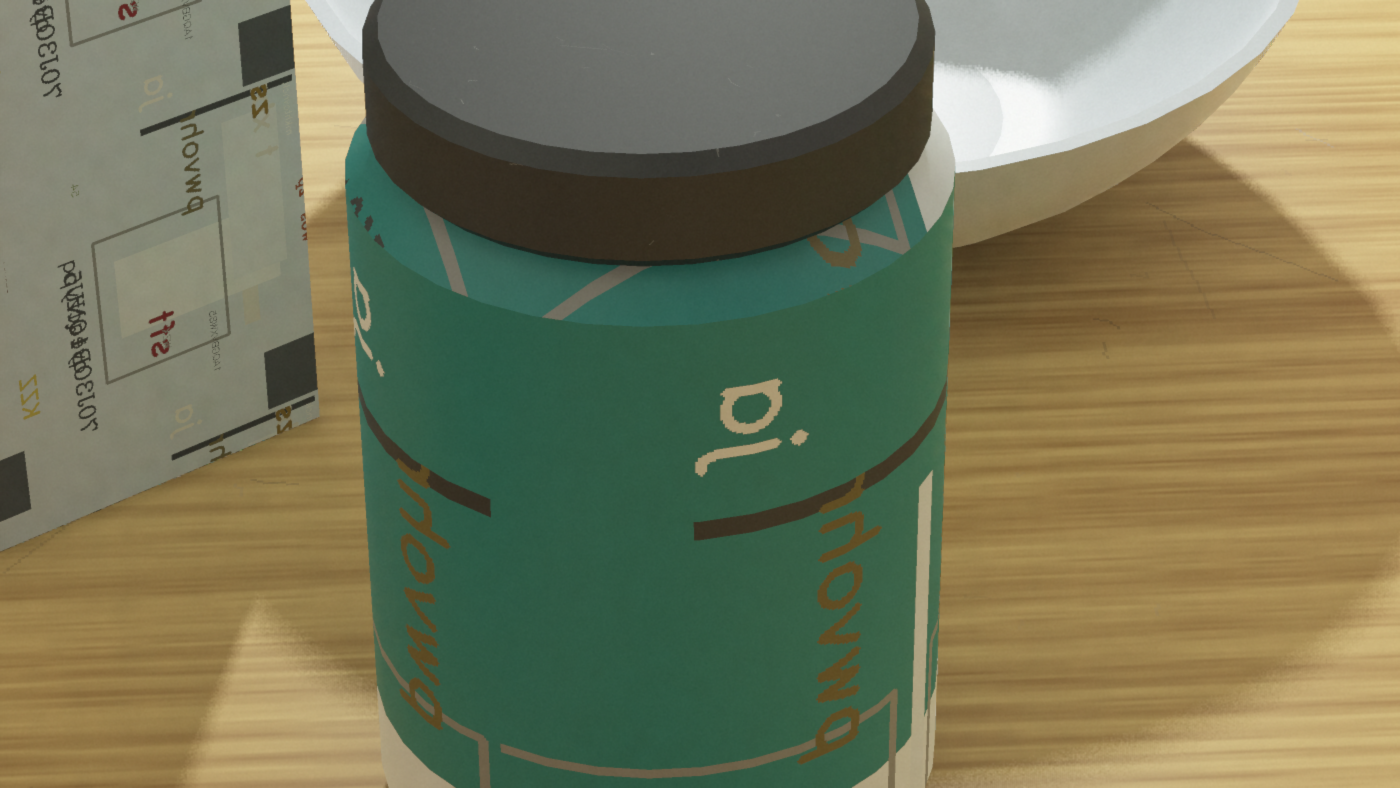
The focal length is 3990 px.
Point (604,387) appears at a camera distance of 0.462 meters.
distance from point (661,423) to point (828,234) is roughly 0.029 meters
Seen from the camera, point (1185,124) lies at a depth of 0.618 meters.
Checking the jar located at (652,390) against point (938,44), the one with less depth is the jar located at (652,390).
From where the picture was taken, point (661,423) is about 0.465 meters away.
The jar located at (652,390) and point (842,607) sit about 0.045 meters from each other.
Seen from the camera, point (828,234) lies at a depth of 0.465 meters.
